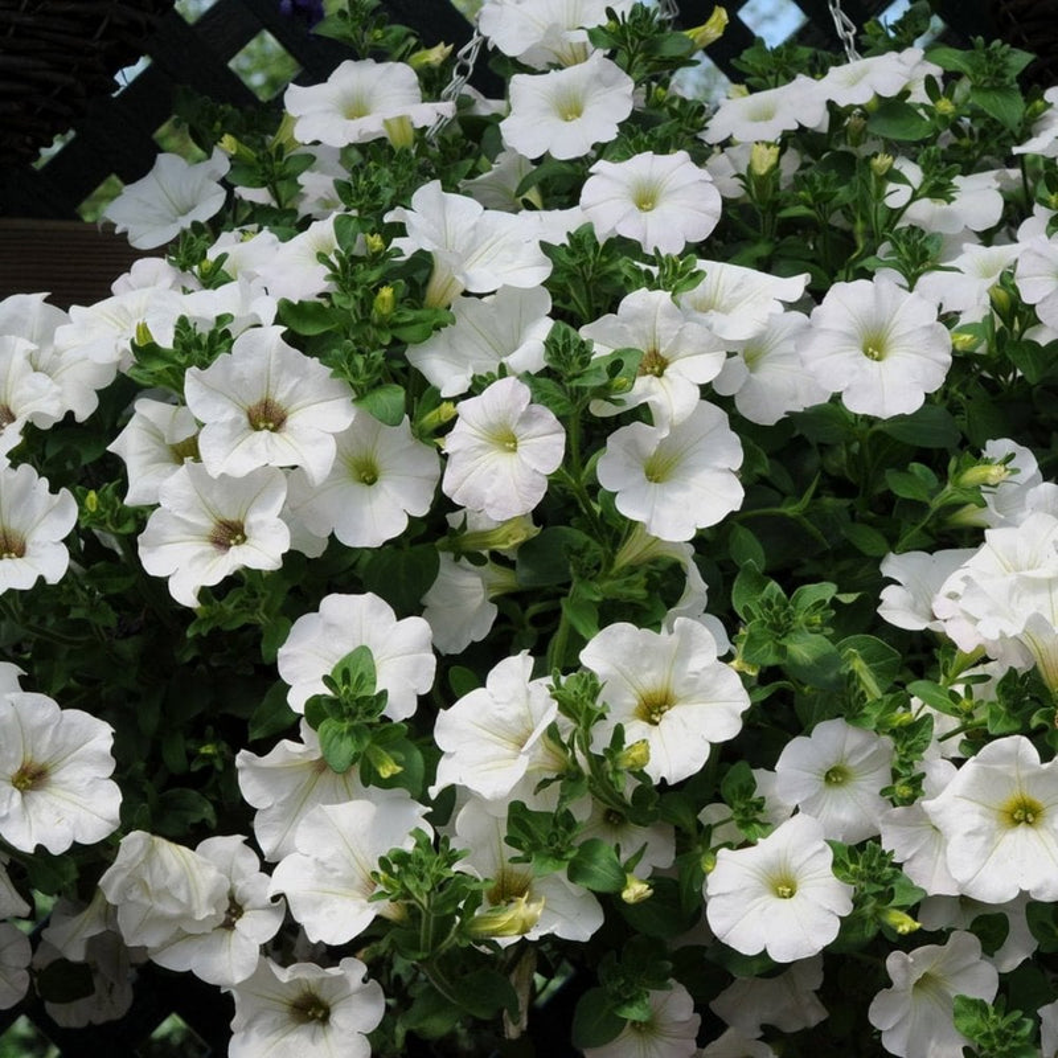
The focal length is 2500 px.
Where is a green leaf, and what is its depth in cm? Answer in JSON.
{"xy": [923, 427], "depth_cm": 100.1}
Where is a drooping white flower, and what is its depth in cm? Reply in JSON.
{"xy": [665, 693], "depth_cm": 90.9}
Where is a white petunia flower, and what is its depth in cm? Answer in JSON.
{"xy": [360, 103], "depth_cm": 114.1}
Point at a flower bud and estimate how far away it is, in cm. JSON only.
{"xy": [507, 918], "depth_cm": 87.6}
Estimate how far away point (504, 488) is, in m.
0.906
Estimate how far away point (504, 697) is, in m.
0.898
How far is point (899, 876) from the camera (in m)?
0.901
